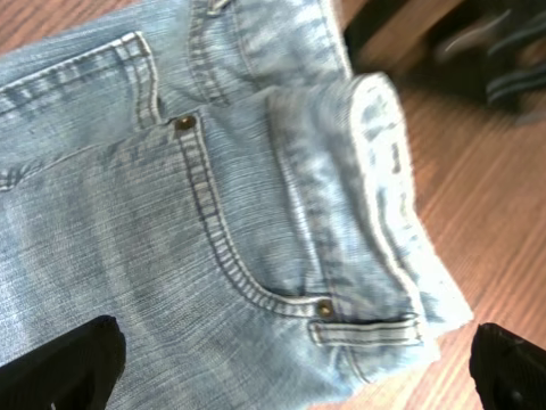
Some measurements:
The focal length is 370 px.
In this picture, how far from the camera is the surface at column 34, row 239? 19.6 cm
In this picture, how far from the camera is the surface at column 505, row 297? 26.5 cm
In this picture, how far from the camera is the surface at column 8, row 379? 6.4 cm
In this picture, how far from the camera is the surface at column 0, row 251? 19.6 cm
In this picture, how far from the camera is the surface at column 481, row 240? 25.6 cm
In this picture, how far from the camera is the surface at column 110, row 235? 19.8 cm
How far is the surface at column 71, row 205 from me, looking through this camera? 19.8 cm
